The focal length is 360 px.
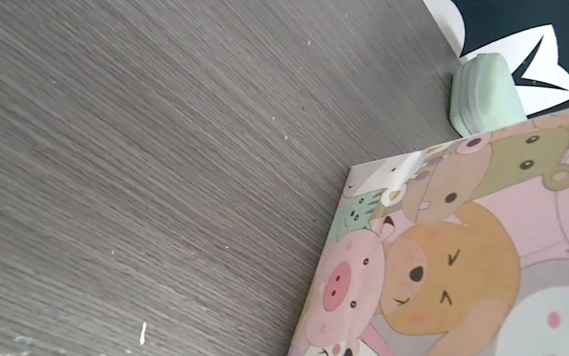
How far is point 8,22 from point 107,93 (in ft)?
0.15

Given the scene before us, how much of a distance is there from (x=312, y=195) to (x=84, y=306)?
0.16 metres

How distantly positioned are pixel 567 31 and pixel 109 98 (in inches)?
18.63

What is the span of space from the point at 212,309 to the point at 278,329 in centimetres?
5.1

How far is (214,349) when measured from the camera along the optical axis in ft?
0.61

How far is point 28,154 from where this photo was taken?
139mm

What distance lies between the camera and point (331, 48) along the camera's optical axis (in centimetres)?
29.4

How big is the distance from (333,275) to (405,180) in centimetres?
6.7

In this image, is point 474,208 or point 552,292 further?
point 474,208

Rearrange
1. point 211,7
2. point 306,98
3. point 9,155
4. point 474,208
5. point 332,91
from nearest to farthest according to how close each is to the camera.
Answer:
point 9,155 → point 474,208 → point 211,7 → point 306,98 → point 332,91

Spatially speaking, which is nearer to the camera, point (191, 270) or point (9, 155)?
point (9, 155)

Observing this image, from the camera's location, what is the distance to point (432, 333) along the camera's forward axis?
15.7 centimetres

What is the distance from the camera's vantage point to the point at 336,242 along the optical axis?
24.0cm

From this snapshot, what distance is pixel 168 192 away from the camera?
182 millimetres

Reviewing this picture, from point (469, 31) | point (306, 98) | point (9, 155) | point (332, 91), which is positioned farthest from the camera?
point (469, 31)

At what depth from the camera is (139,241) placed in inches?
6.56

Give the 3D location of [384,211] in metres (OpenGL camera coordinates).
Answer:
(0.056, -0.019, -0.220)

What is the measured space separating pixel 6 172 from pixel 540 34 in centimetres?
51.4

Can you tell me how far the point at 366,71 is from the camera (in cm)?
32.2

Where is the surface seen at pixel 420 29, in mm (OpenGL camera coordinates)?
(128, 134, -396)

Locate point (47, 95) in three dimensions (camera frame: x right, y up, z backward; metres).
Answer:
(-0.106, 0.035, -0.148)

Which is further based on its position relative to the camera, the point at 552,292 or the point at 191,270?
the point at 191,270

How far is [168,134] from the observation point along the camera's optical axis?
0.19 metres
